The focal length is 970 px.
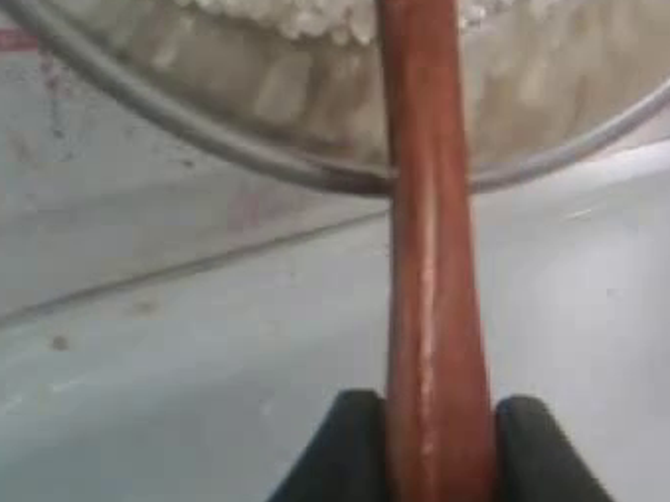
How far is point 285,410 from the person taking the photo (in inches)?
8.13

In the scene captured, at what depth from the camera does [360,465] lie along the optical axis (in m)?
0.106

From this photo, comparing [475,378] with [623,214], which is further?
[623,214]

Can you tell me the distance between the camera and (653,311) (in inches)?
10.54

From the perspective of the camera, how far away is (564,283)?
0.242 meters

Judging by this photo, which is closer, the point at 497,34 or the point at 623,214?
the point at 497,34

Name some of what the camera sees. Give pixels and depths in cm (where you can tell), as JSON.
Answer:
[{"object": "spoon", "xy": [419, 170], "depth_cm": 10.5}, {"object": "clear plastic tray", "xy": [667, 329]}]

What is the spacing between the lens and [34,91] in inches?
6.28

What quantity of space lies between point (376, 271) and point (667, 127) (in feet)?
0.301

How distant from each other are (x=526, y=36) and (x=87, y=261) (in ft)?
0.274

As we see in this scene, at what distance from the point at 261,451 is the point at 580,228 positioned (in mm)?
95

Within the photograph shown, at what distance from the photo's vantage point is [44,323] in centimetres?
17.2

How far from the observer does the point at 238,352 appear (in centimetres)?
19.5

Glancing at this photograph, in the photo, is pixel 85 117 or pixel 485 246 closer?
pixel 85 117

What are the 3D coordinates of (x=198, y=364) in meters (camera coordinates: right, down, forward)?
(-0.026, 0.022, 0.191)

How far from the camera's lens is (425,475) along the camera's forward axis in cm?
10.1

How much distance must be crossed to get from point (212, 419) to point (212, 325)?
0.068 feet

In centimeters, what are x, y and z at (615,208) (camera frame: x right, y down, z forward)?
(7.2, -1.1, 24.3)
